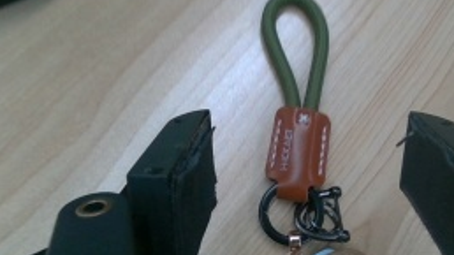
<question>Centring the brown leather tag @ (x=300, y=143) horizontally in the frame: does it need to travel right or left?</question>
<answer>left</answer>
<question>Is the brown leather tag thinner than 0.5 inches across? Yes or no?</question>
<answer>no</answer>
